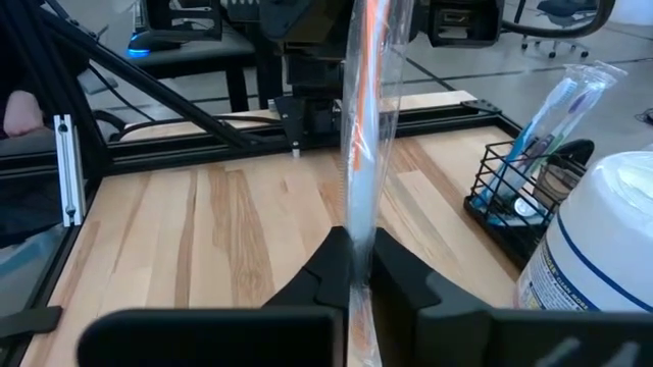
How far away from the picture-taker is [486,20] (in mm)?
183

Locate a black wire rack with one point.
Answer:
[515,194]

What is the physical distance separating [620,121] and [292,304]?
3.547 m

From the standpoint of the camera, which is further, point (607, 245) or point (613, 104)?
point (613, 104)

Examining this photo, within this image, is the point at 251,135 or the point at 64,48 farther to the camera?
the point at 251,135

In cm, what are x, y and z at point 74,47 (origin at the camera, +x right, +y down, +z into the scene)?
(-31.1, -16.9, 40.6)

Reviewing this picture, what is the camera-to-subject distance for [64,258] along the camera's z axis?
38.8 centimetres

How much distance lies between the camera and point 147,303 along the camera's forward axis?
0.344m

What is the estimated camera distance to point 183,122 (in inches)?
25.34

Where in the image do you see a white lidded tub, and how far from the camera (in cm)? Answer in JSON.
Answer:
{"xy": [602, 234], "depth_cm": 16.1}

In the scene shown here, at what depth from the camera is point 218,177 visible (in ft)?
1.703

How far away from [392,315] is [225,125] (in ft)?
1.670

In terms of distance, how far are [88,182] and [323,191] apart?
1.154 ft

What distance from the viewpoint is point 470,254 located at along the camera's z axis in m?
0.405

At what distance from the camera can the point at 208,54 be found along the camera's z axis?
0.835 metres

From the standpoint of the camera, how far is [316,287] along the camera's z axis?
2.60 inches

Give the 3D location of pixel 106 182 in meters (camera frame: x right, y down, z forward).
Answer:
(-0.338, -0.002, 0.505)

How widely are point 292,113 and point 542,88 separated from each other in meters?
3.423

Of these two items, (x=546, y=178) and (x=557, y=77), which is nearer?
(x=546, y=178)
